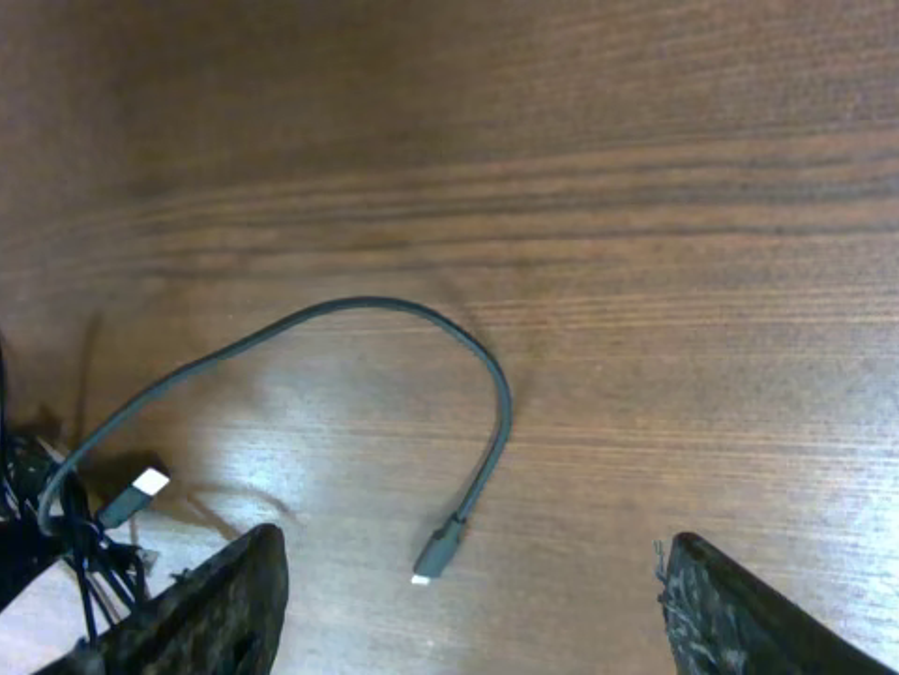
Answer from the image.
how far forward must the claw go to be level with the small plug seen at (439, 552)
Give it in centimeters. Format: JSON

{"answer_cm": 12.8}

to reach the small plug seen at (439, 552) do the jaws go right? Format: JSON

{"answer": false}

